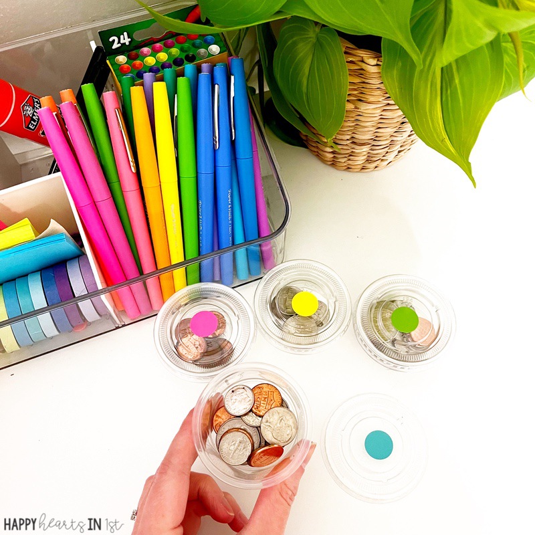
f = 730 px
Along the camera's viewing axis, the spot at pixel column 498, row 271 is 526 millimeters out.
The depth of the blue marker at column 223, row 173 is 451 millimeters.
Looking through the camera, the pink marker at column 132, row 193 is about 446 millimeters away.
The camera sees the spot at pixel column 298, row 361 at a depth of 490 millimeters.
In this image, the depth of the yellow marker at column 150, row 186 is roughly 448 millimeters.
The estimated depth of the green marker at column 186, row 174 from the camera is 448 millimeters.
The marker at column 244, row 158 appears at a camera distance of 451 millimeters.
